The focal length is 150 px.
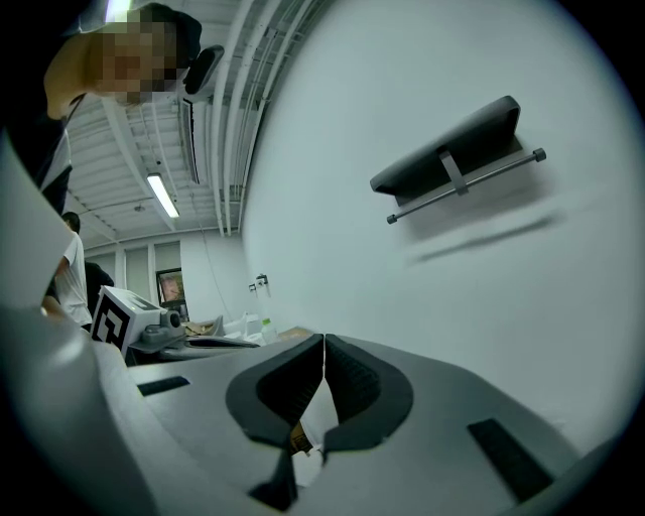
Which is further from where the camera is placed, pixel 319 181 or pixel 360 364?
pixel 319 181

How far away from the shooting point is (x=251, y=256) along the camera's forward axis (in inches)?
94.76

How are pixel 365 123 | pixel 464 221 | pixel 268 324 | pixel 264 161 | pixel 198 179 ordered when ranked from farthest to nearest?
pixel 198 179 → pixel 264 161 → pixel 268 324 → pixel 365 123 → pixel 464 221

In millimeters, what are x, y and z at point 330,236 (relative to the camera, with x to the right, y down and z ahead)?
(20, -81, 563)

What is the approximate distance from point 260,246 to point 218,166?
4.058 feet

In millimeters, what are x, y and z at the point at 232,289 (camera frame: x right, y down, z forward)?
(-2191, 750, 3255)

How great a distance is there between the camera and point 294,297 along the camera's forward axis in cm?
96.6

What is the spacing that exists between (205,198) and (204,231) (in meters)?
1.190

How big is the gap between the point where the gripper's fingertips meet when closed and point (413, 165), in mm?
278

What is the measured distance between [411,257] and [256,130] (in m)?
1.820

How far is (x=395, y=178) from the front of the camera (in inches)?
9.73

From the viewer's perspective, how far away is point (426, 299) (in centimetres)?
29.7

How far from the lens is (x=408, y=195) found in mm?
299

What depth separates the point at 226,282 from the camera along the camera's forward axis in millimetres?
3234

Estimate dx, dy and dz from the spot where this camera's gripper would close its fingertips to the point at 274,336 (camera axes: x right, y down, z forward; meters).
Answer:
(-0.183, 0.243, 0.421)

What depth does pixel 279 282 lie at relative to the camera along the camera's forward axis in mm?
1216

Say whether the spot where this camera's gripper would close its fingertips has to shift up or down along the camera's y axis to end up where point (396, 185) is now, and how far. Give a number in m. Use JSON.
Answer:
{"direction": "up", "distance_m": 0.198}

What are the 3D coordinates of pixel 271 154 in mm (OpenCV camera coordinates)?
(-427, -833, 1051)

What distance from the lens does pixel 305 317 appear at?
86.4 centimetres

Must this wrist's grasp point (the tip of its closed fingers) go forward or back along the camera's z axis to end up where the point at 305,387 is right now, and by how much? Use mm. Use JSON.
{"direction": "back", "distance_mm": 31}

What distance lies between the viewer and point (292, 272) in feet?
3.039

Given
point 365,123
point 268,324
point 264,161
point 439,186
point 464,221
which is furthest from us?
point 264,161

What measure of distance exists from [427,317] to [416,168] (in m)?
0.312

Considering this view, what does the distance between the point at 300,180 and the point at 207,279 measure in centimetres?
363.5

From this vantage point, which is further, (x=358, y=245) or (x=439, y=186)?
(x=358, y=245)

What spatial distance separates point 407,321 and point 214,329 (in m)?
1.659

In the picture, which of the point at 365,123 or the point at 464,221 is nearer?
the point at 464,221
